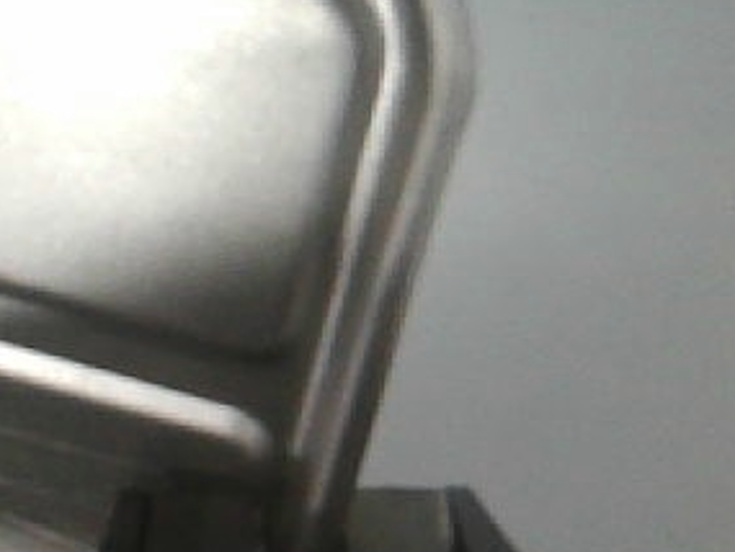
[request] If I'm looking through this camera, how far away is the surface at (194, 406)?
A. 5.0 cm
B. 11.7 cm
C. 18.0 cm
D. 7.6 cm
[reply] B
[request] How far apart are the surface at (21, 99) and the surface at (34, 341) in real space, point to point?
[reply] 2.3 cm
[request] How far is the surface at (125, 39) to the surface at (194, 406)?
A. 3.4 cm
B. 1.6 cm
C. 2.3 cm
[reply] A
